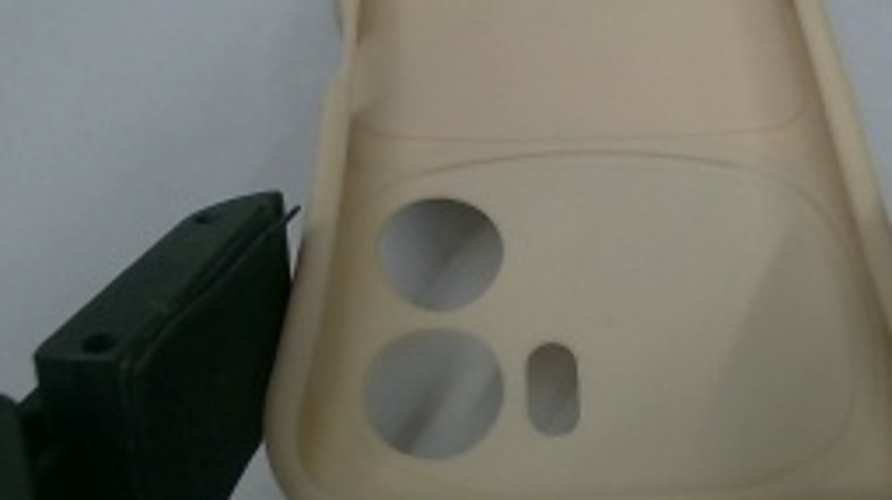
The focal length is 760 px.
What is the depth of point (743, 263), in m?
0.093
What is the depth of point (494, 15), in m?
0.122
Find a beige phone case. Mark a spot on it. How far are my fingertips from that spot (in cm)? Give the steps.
Where the fingertips would meet: pixel (584, 232), depth ≈ 11.2 cm
Beige phone case: pixel (589, 89), depth ≈ 11.0 cm
Ahead = object depth - fingertip depth = 11.0 - 11.2 = -0.2 cm
Right of the fingertips ≈ 0.0 cm
Down from the fingertips ≈ -2.1 cm
Distance = √(ahead² + right² + down²) = √((-0.2)² + 0.0² + (-2.1)²) = 2.1 cm
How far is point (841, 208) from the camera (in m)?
0.096
